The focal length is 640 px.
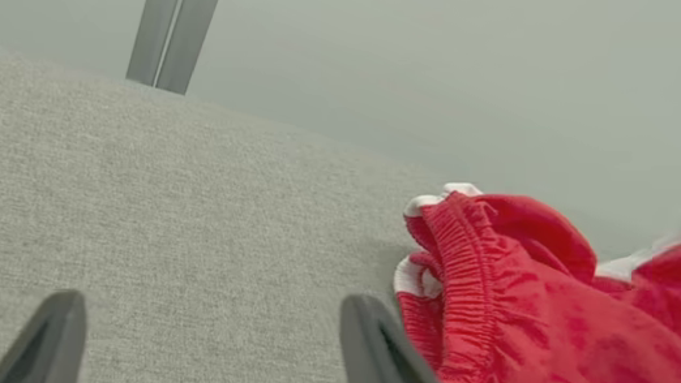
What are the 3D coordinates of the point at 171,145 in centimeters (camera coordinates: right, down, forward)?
(-9.2, -2.7, 34.5)

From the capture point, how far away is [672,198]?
39.72 inches

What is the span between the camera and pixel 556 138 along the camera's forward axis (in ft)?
2.967

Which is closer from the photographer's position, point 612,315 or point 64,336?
point 64,336

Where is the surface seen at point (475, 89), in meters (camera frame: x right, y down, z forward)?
(0.155, -0.120, 0.837)

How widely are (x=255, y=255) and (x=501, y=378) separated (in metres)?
0.113

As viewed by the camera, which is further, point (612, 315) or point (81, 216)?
point (612, 315)

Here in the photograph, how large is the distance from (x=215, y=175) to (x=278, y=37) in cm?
43.5

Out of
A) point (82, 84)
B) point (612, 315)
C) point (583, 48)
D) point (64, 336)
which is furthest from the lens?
point (583, 48)

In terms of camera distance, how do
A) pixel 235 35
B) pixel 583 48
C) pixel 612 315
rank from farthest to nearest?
1. pixel 583 48
2. pixel 235 35
3. pixel 612 315

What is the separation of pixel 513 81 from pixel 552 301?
0.608 metres

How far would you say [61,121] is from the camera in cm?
31.6

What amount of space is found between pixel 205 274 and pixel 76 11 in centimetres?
51.3

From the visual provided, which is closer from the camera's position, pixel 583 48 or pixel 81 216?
pixel 81 216

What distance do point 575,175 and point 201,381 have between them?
819 millimetres

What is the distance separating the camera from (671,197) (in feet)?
3.309

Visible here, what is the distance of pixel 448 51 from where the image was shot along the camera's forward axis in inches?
31.57

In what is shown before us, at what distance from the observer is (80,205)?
0.261 meters

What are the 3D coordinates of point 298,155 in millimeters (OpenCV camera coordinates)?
(-27, -23, 410)

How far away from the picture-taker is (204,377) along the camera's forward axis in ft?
0.702

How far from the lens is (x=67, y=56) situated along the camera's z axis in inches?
26.71

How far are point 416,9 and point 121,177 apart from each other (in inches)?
21.31

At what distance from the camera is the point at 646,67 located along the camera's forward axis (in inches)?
34.78
